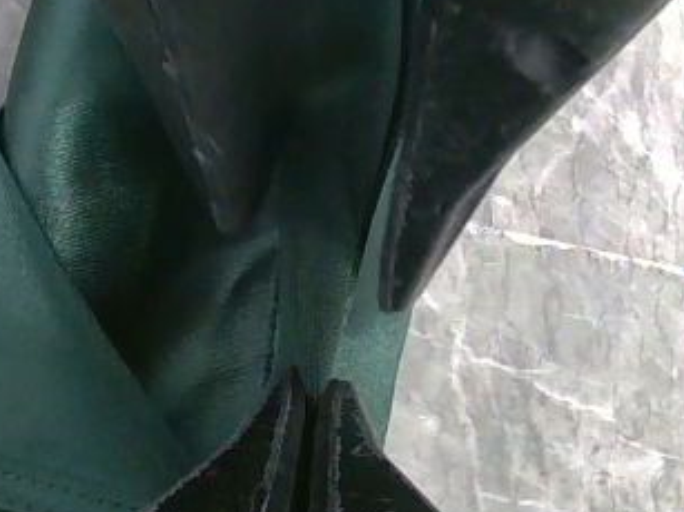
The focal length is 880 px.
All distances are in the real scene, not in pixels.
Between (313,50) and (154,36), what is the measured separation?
0.064 m

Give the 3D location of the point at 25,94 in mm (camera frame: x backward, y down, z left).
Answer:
(-177, -32, 63)

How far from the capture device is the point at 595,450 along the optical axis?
0.231 meters

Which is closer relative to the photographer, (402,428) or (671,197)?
(402,428)

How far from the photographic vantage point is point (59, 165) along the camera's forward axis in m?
0.173

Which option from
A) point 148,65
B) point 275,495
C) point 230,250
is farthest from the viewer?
point 230,250

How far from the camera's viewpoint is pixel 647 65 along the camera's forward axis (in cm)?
24.2

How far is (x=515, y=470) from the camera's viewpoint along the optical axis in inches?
8.72

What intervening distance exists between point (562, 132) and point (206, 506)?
0.170 meters

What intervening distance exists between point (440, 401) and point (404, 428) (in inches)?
0.45

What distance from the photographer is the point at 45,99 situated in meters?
0.174

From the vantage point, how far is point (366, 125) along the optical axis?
0.563 ft

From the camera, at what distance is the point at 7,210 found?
0.560ft

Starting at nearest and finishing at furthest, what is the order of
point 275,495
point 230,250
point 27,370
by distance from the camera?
point 275,495 → point 27,370 → point 230,250

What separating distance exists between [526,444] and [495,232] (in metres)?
0.055

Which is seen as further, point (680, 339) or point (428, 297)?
point (680, 339)

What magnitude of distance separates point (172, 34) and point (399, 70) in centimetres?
6.8

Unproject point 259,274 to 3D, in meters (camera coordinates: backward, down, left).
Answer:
(-0.188, 0.004, 0.018)

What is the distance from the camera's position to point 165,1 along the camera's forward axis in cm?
10.6

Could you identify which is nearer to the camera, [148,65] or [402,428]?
[148,65]

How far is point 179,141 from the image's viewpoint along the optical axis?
135 mm

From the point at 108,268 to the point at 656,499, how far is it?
16.1 cm

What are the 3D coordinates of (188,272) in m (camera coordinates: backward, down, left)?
(-0.185, 0.004, 0.032)
